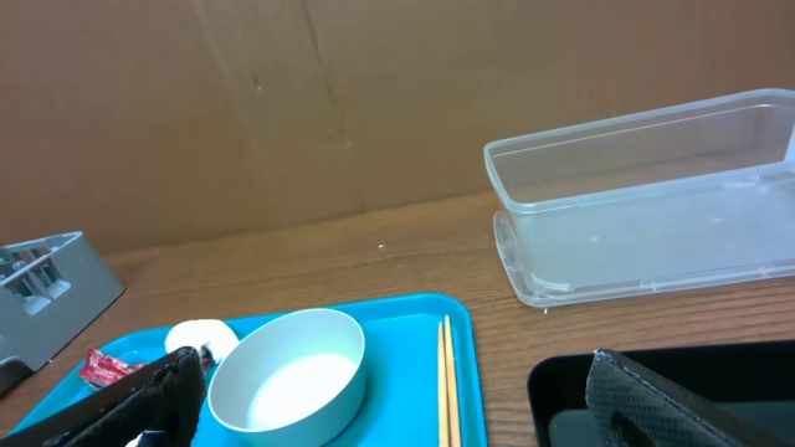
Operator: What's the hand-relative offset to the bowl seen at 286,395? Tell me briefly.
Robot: Looks like 0.091 metres left, 0.200 metres down and 0.173 metres forward.
